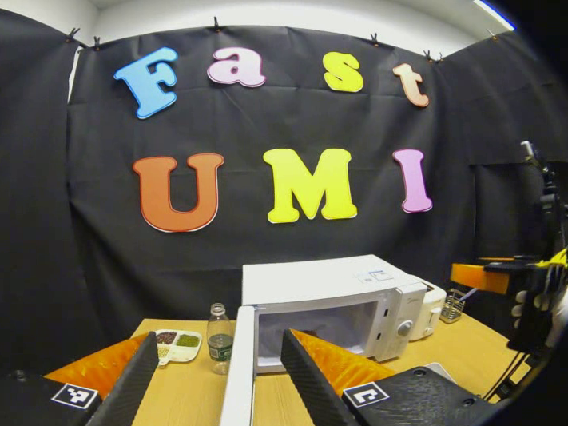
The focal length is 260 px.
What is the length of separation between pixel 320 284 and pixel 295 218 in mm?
393

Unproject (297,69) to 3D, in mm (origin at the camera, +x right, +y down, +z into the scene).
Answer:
(90, -642, 868)

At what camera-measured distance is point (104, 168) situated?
0.685 m

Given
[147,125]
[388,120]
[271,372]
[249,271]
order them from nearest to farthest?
[271,372] → [249,271] → [147,125] → [388,120]

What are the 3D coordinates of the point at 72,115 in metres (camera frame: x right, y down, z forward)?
(-0.736, -0.433, 0.628)

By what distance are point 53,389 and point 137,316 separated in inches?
34.67

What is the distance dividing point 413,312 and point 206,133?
2.737ft

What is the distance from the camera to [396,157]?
0.961 metres

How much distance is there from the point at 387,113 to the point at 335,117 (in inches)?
10.48

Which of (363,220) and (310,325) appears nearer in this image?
(310,325)

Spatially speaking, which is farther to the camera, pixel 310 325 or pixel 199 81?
pixel 199 81

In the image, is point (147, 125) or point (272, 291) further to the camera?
point (147, 125)

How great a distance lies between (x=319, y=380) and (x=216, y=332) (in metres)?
0.453

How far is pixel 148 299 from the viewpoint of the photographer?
0.730m

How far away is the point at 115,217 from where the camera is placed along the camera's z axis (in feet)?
2.288

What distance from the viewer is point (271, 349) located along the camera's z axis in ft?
1.776

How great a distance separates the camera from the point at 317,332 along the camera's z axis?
1.998 feet

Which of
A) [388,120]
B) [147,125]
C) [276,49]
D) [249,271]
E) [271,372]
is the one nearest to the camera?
[271,372]

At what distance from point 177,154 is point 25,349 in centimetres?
88.9

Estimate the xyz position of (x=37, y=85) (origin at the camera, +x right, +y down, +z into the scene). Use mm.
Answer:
(-741, -509, 424)

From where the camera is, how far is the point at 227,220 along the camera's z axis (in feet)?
2.676

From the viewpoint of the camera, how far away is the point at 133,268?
0.712 m

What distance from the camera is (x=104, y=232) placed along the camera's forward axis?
26.70 inches
